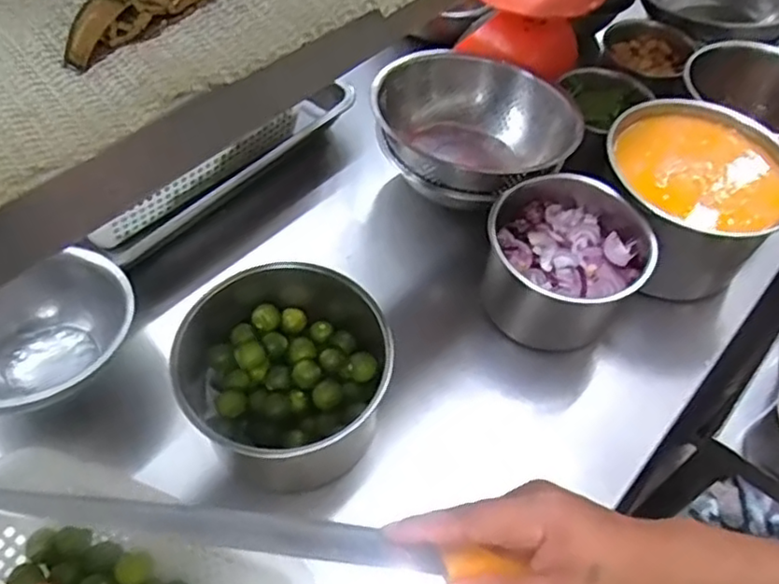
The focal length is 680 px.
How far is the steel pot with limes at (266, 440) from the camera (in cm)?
60.3
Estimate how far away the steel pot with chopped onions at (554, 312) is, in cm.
68.6
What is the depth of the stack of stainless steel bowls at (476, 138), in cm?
76.9
